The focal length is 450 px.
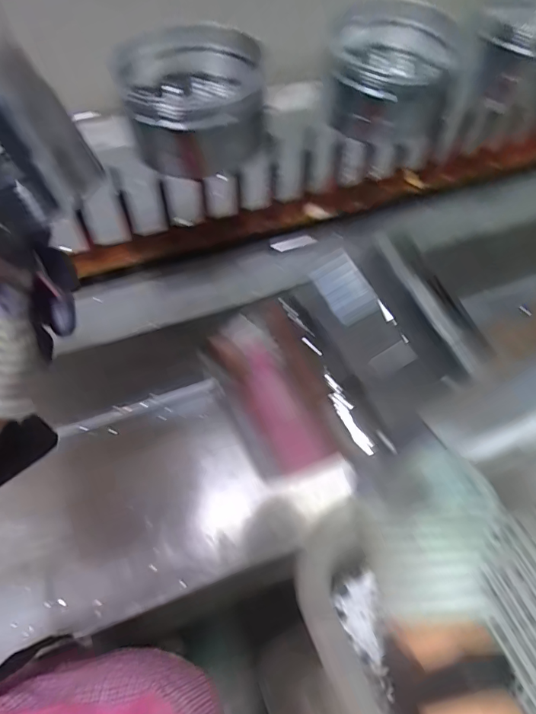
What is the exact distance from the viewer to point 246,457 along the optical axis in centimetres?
66.0

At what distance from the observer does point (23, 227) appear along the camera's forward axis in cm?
35.0

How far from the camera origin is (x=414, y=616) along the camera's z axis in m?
0.23

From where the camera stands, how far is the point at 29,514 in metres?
0.65

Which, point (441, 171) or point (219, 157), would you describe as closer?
point (219, 157)

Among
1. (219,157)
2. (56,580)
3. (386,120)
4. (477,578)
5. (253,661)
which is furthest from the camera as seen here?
(253,661)

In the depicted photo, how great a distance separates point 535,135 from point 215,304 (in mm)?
588

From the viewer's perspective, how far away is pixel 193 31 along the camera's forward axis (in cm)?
45.9

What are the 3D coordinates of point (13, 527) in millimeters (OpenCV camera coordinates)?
(-357, 239, 629)

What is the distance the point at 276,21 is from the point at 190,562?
817 mm

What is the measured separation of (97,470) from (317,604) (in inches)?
15.97

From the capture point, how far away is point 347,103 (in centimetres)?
52.3

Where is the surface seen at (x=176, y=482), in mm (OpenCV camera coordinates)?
(-137, 188, 670)

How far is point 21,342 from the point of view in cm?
30.1

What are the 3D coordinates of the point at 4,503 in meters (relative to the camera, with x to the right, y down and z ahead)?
(-0.377, 0.209, 0.641)

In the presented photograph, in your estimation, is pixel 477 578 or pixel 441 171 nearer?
pixel 477 578

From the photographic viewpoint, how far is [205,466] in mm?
669

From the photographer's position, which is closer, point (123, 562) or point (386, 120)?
point (386, 120)

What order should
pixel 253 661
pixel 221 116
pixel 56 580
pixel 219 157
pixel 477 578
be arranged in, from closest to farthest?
pixel 477 578
pixel 221 116
pixel 219 157
pixel 56 580
pixel 253 661

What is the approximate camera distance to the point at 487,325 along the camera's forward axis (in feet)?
2.67

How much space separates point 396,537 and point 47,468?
1.964ft

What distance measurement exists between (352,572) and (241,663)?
2.350 ft

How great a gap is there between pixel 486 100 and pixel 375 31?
23.3cm
